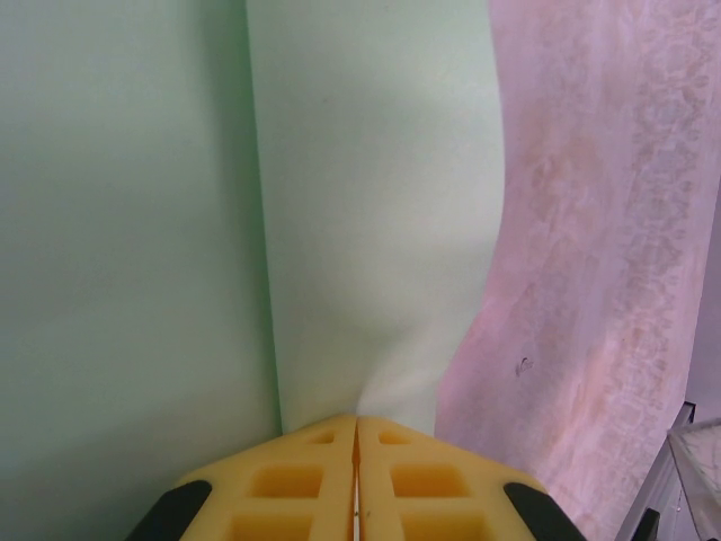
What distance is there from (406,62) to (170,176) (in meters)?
0.053

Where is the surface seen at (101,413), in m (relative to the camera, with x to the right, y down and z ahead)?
(-0.035, 0.019, 0.061)

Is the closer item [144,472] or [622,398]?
[144,472]

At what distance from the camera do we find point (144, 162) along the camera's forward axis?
2.37 inches

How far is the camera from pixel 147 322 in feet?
0.209

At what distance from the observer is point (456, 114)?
4.03 inches

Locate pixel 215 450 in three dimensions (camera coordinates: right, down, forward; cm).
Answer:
(-2.3, 3.0, 7.5)

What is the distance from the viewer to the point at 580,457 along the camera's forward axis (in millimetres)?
235

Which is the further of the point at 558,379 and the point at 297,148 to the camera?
the point at 558,379

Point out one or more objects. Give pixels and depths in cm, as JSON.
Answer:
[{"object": "green paper", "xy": [372, 203], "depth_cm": 9.0}]

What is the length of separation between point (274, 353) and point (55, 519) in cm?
3.8

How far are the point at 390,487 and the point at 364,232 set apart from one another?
47 mm

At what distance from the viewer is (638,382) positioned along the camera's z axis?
310 millimetres

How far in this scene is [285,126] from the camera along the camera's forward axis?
2.91 inches

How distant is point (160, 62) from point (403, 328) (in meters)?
0.070

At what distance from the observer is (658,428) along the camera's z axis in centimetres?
40.7

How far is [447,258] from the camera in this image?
0.362ft
